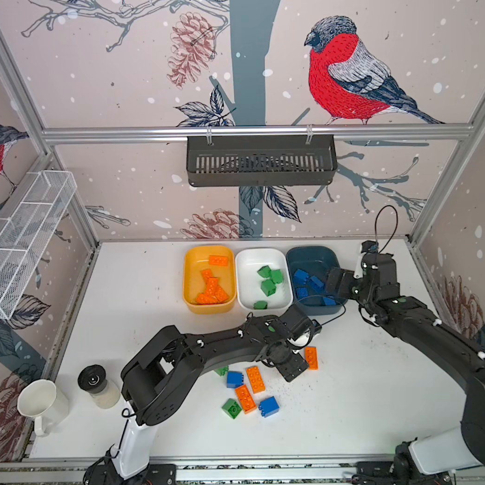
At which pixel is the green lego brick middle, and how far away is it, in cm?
(277, 275), 109.6 cm
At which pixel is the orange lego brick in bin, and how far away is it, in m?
(214, 260), 1.155 m
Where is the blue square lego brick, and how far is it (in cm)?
(299, 275), 109.3 cm
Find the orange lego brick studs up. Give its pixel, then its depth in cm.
(255, 377), 88.5 cm
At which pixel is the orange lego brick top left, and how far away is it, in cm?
(207, 297), 106.3 cm
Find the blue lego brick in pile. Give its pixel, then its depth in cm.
(232, 376), 89.5 cm
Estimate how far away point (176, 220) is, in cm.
122.3
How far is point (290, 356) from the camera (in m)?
0.794
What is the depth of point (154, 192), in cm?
112.8
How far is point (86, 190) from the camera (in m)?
1.105
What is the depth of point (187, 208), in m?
1.182
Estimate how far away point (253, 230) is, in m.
1.251
